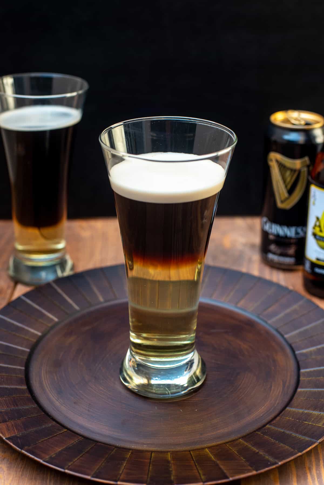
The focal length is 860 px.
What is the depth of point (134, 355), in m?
0.642
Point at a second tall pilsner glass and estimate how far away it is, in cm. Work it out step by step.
Position in the image: (166, 240)
Edges: (160, 396), (168, 116)
Apparent span = sqrt((168 - 160)**2 + (396 - 116)**2) = 280 px
Real span ~ 19.8 cm
Depth = focal length * real span / apparent span = 860 * 19.8 / 280 = 60.8 cm
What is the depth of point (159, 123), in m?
0.625
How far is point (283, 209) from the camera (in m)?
0.800
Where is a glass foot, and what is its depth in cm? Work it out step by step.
Position in the image: (163, 376)
Edges: (119, 376), (205, 375)
Apparent span = sqrt((205 - 119)**2 + (376 - 375)**2) = 86 px
Real span ~ 6.3 cm
Depth = focal length * real span / apparent span = 860 * 6.3 / 86 = 63.0 cm
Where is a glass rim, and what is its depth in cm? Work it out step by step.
Position in the image: (175, 119)
Edges: (99, 137), (236, 136)
Apparent span = sqrt((236 - 99)**2 + (137 - 136)**2) = 137 px
Real span ~ 9.4 cm
Depth = focal length * real span / apparent span = 860 * 9.4 / 137 = 59.0 cm
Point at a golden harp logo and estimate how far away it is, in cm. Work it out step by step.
Position in the image: (287, 178)
Edges: (286, 156), (289, 208)
Apparent span = sqrt((289 - 286)**2 + (208 - 156)**2) = 52 px
Real span ~ 4.8 cm
Depth = focal length * real span / apparent span = 860 * 4.8 / 52 = 79.4 cm
